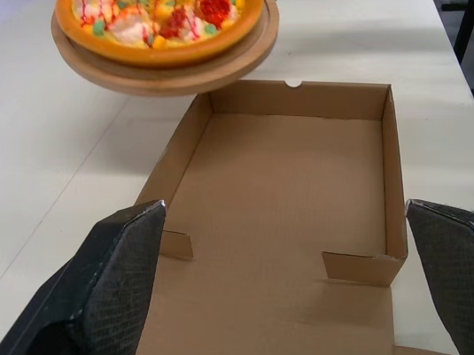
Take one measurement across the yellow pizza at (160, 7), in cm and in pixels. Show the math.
Real size ≈ 13.8 cm
Edges: (72, 7), (244, 7)
Size in the image = 244 − 72 = 172 px
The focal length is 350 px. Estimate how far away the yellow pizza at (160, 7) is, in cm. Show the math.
Depth = focal length × real size ÷ size in the image = 350 × 13.8 ÷ 172 = 28.1 cm
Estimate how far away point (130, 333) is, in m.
0.072
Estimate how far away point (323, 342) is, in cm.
22.5
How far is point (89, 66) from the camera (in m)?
0.259
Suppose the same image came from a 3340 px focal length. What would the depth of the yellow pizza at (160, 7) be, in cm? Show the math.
Depth = focal length × real size ÷ size in the image = 3340 × 13.8 ÷ 172 = 268.0 cm
